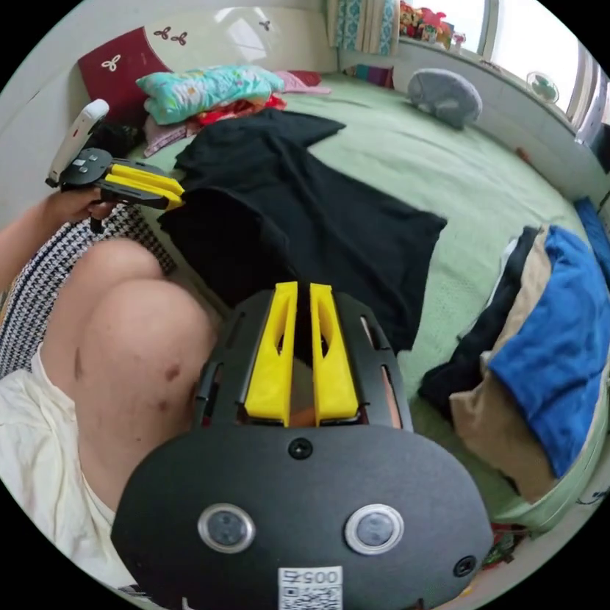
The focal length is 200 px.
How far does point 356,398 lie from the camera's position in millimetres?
65

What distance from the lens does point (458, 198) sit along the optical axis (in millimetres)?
365

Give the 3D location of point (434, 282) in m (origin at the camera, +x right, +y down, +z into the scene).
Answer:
(0.204, -0.033, 0.283)

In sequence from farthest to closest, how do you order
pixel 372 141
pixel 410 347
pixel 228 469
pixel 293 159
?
pixel 372 141 → pixel 293 159 → pixel 410 347 → pixel 228 469

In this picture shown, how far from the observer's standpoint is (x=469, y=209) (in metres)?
0.350

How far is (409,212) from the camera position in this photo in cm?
32.1

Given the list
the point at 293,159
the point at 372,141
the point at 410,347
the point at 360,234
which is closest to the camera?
the point at 410,347

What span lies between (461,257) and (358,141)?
43.5 cm

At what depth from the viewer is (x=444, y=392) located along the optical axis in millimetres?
189

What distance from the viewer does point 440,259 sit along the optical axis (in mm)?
299

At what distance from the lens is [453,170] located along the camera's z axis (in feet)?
1.362

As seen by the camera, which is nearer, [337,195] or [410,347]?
[410,347]

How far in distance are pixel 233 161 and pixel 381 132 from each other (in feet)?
1.621

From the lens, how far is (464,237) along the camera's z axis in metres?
0.314

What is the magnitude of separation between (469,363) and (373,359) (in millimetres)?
204

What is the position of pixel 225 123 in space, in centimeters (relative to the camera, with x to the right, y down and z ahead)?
(-23.9, -52.5, 43.0)

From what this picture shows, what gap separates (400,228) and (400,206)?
0.190ft

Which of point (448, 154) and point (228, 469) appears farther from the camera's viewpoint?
point (448, 154)

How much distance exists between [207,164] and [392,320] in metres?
0.501

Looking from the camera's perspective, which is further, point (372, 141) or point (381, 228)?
point (372, 141)

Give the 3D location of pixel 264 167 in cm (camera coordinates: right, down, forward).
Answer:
(-8.6, -28.2, 36.3)

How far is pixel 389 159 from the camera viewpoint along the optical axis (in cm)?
42.5
